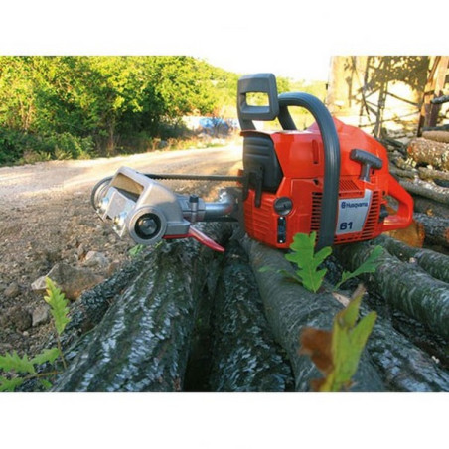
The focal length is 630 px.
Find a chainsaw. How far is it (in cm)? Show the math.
Pixel: (270, 184)
Edges: (94, 202), (386, 169)
Size in pixels = √((386 - 94)² + (202 - 169)²) = 294 px
Physical size ≈ 67.7 cm
Distance = focal length · physical size / size in pixels = 630 · 67.7 / 294 = 145.1 cm
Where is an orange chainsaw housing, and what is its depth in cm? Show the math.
Pixel: (311, 190)
Edges: (249, 188), (410, 196)
Size in pixels = √((410 - 249)² + (196 - 188)²) = 161 px
Physical size ≈ 38.0 cm
Distance = focal length · physical size / size in pixels = 630 · 38.0 / 161 = 148.7 cm
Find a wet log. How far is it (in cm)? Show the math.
Pixel: (144, 323)
Edges: (90, 390), (224, 225)
Size in pixels = √((224 - 90)² + (390 - 225)²) = 213 px
Physical size ≈ 40.2 cm
Distance = focal length · physical size / size in pixels = 630 · 40.2 / 213 = 118.9 cm
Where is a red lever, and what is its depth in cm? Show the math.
Pixel: (199, 238)
Edges: (165, 235), (224, 248)
Size in pixels = √((224 - 165)² + (248 - 235)²) = 60 px
Physical size ≈ 13.1 cm
Distance = focal length · physical size / size in pixels = 630 · 13.1 / 60 = 137.6 cm
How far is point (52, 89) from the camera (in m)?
1.768
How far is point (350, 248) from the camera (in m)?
1.700
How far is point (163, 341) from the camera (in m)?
1.169
